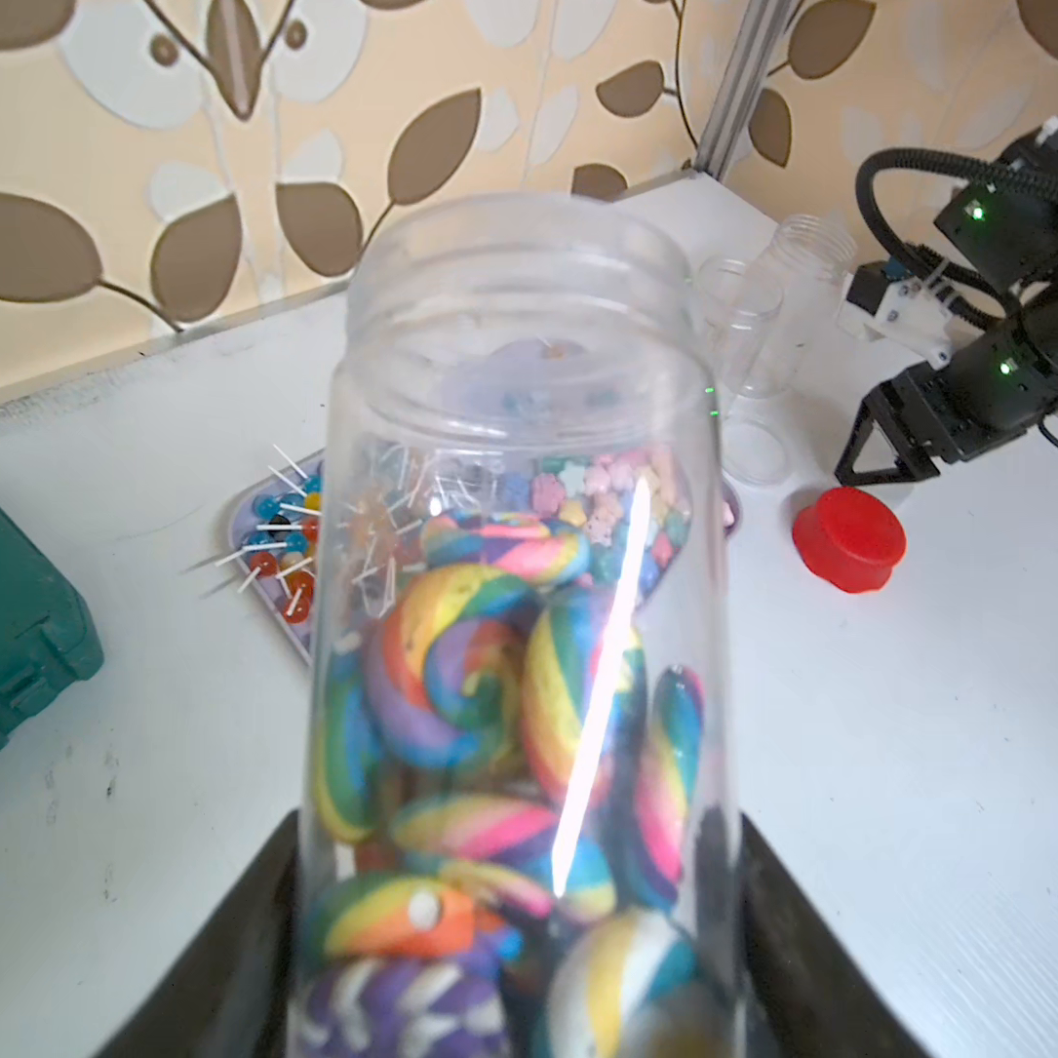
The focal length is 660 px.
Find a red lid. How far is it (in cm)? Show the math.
Position in the image: (847, 532)
Opposite edges: (823, 579), (874, 497)
Apparent size = √((874 - 823)² + (579 - 497)²) = 97 px
Real size ≈ 7.0 cm
Depth = focal length × real size / apparent size = 660 × 7.0 / 97 = 47.6 cm
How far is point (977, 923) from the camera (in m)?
0.342
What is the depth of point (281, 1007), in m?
0.074
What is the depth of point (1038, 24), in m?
0.583
